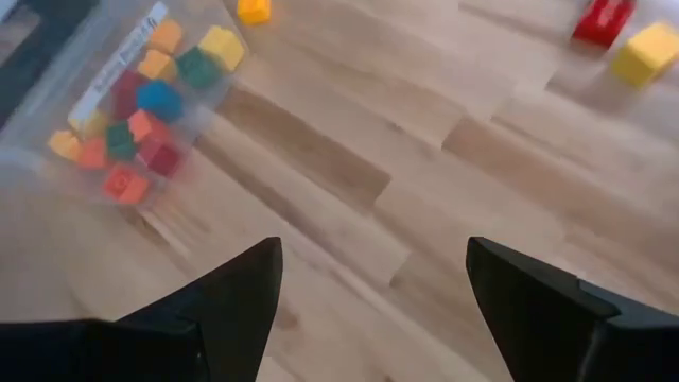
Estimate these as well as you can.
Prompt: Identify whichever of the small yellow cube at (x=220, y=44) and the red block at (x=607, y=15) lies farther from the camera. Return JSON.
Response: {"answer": "small yellow cube"}

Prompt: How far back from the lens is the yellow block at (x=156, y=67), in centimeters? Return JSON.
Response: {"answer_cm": 30.5}

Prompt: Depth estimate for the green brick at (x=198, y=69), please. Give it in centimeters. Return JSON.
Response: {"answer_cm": 33.9}

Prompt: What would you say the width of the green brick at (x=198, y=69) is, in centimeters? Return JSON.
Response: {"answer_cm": 4.2}

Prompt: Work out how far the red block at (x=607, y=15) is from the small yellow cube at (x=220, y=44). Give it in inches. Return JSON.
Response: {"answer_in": 13.7}

